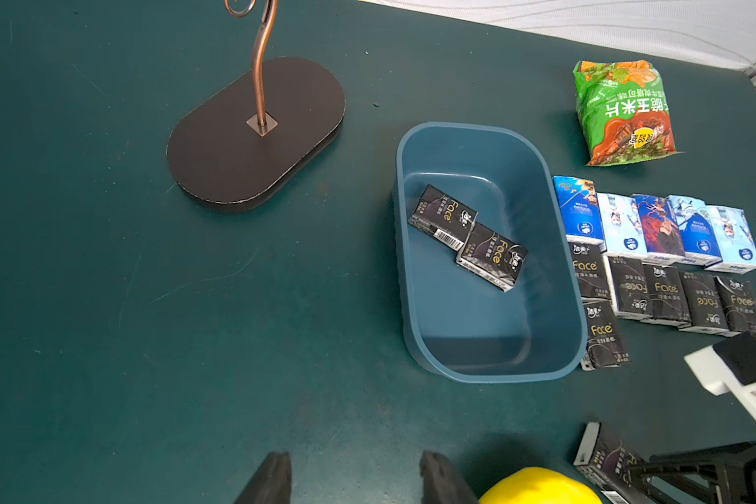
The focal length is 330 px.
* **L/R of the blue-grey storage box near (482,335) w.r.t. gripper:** Right.
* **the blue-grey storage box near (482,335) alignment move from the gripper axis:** Right by 13 cm and down by 11 cm.
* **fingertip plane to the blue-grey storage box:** 22 cm.
